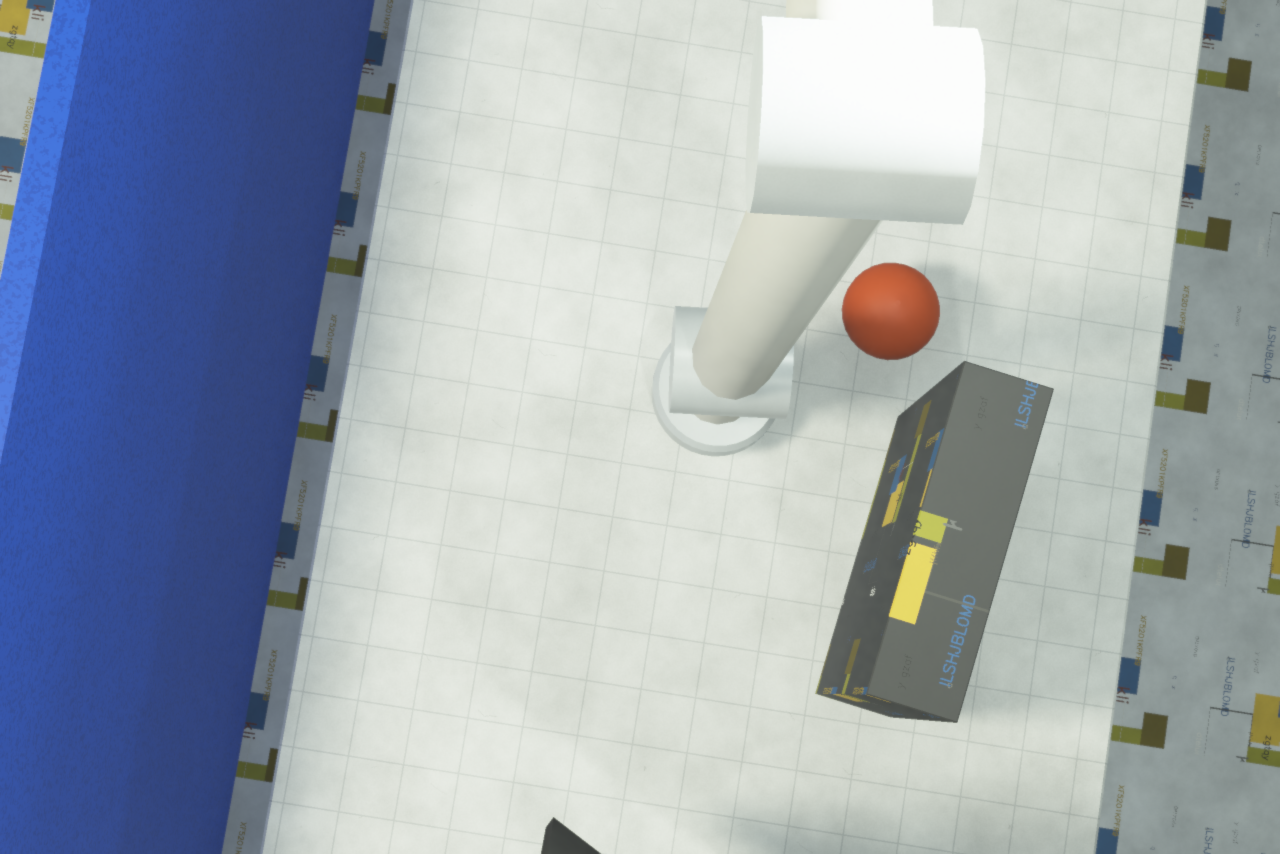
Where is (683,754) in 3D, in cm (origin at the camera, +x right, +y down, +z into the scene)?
(3.0, 22.2, 149.7)

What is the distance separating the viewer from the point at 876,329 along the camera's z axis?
1476 mm

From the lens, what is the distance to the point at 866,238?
86.9 cm

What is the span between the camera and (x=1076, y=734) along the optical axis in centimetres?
150.7

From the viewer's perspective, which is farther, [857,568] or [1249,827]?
[1249,827]

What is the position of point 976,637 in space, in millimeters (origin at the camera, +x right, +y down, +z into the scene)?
(191, 119, 1250)

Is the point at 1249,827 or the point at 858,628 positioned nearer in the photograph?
the point at 858,628

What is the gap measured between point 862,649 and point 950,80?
647 mm

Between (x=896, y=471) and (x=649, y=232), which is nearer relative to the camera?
(x=896, y=471)

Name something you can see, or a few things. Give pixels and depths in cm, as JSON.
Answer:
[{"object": "ball", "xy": [890, 311], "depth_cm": 147.1}]

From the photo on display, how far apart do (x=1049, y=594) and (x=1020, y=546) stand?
0.038 metres

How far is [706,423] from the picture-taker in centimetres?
148.9

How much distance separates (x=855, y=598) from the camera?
144.1cm

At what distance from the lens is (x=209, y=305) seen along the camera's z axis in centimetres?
177.1

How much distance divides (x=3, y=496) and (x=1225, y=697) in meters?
1.520

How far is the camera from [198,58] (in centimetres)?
158.1

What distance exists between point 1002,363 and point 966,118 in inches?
32.54

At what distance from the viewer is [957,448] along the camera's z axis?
1.263 m
